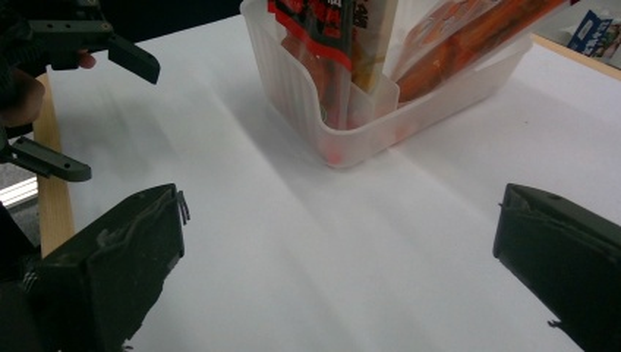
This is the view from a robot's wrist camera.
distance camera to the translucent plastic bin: 23.6 cm.
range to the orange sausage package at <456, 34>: 23.1 cm.
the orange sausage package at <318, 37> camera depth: 20.3 cm.
